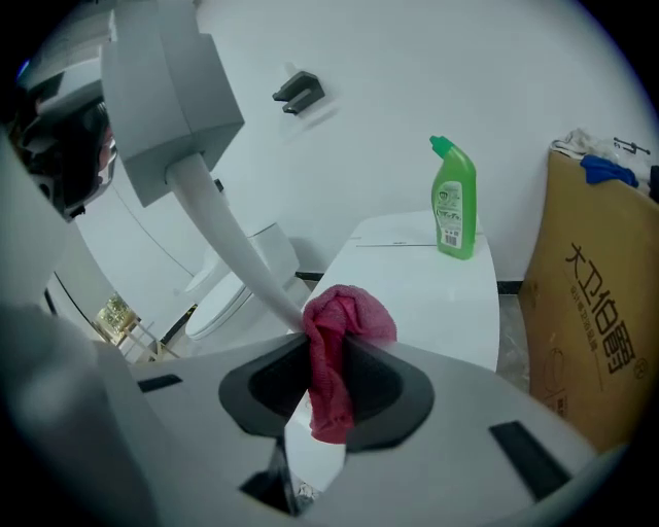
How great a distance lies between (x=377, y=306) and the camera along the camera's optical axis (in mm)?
108

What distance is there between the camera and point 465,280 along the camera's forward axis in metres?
0.226

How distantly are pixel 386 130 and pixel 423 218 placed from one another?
0.317m

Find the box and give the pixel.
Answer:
(598, 319)

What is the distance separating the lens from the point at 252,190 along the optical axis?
2.929 feet

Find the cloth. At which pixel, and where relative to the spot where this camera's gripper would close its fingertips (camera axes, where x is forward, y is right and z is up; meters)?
[335,354], offset (-0.009, 0.010, -0.011)

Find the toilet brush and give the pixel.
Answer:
(229, 244)

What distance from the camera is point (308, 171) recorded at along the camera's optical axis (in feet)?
2.103

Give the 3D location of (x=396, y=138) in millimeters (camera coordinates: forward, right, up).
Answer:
(407, 215, 404)

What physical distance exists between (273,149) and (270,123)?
128 millimetres

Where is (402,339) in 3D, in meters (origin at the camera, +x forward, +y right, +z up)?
(0.214, 0.109, -0.119)

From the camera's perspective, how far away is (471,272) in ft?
0.757

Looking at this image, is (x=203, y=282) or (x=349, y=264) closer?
(x=349, y=264)

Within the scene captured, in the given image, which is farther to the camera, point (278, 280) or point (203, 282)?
point (203, 282)

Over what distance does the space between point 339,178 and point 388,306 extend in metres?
0.547

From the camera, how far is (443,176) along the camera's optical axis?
0.679 ft

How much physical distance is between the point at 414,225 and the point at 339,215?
1.266 ft

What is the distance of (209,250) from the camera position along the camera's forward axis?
4.489 feet

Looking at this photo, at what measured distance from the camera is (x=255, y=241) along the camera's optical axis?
683 millimetres

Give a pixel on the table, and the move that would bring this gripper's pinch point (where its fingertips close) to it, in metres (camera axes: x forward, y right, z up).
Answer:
(412, 277), offset (0.186, 0.170, 0.022)

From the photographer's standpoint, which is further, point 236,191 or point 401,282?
point 236,191
